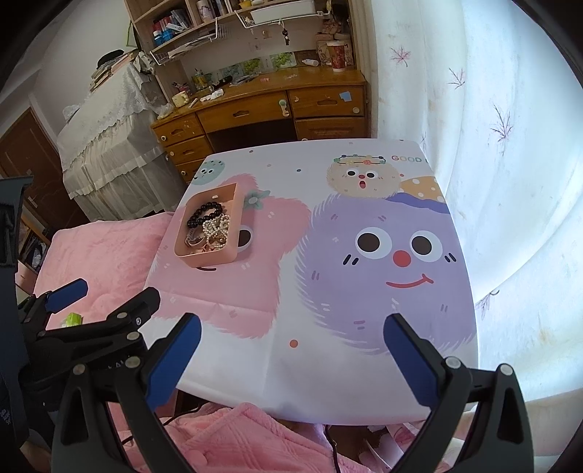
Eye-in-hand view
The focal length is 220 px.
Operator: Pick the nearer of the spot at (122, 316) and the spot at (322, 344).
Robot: It's the spot at (122, 316).
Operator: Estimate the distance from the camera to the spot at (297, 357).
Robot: Its depth is about 30.6 cm.
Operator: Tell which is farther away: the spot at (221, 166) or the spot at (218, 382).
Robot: It would be the spot at (221, 166).
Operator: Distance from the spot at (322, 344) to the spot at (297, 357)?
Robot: Roughly 4.3 cm in a straight line.
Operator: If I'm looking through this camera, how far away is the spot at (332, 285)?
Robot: I'd say 35.6 cm.
